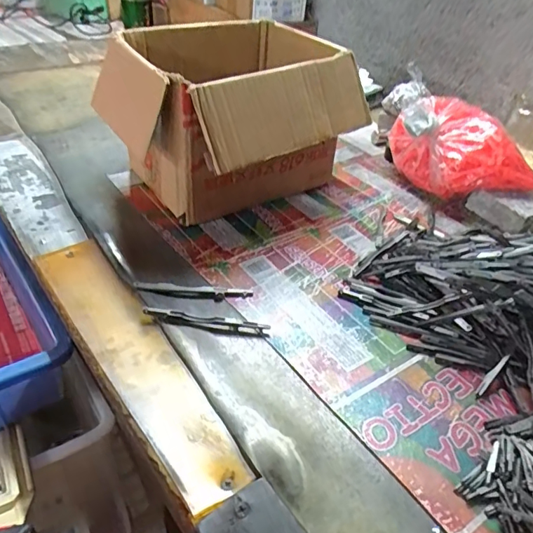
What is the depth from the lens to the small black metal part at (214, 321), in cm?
38.4
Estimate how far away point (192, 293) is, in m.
0.41
